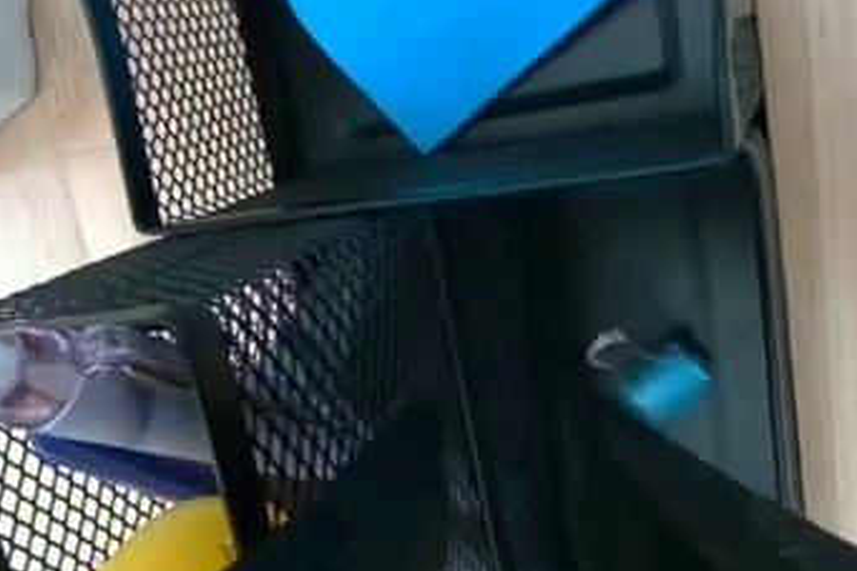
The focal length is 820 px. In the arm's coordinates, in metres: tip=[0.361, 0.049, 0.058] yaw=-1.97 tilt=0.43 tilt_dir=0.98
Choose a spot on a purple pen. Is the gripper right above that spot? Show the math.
Purple pen: at (54, 376)
Spot straight below the gripper: (602, 294)
Offset right in the image ≈ -0.031 m
Offset up in the image ≈ 0.017 m (as if seen from straight overhead; perspective puts the point's pixel below the landing spot)
Image right, in the arm's axes = (cos(yaw), sin(yaw)) = (cos(-1.97), sin(-1.97)) = (-0.389, -0.921)
Image up, in the arm's axes = (-sin(yaw), cos(yaw)) = (0.921, -0.389)
Move = offset right · image right + offset up · image up = -0.031 · (-0.389, -0.921) + 0.017 · (0.921, -0.389) = (0.028, 0.022) m
New position = tip + move = (0.361, 0.049) + (0.028, 0.022) = (0.389, 0.071) m
Length of the move = √(0.028² + 0.022²) = 0.036 m
Lined up (within 0.02 m)? 0.036 ≥ 0.02, so no
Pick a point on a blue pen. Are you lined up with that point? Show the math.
Blue pen: at (649, 376)
Spot straight below the gripper: (602, 294)
Offset right in the image ≈ 0.010 m
Offset up in the image ≈ -0.016 m
Image right, in the arm's axes = (cos(yaw), sin(yaw)) = (cos(-1.97), sin(-1.97)) = (-0.389, -0.921)
Image up, in the arm's axes = (-sin(yaw), cos(yaw)) = (0.921, -0.389)
Move = offset right · image right + offset up · image up = 0.010 · (-0.389, -0.921) + (-0.016) · (0.921, -0.389) = (-0.019, -0.003) m
New position = tip + move = (0.361, 0.049) + (-0.019, -0.003) = (0.342, 0.046) m
Length of the move = √((-0.019)² + (-0.003)²) = 0.019 m
Lined up (within 0.02 m)? 0.019 < 0.02, so yes
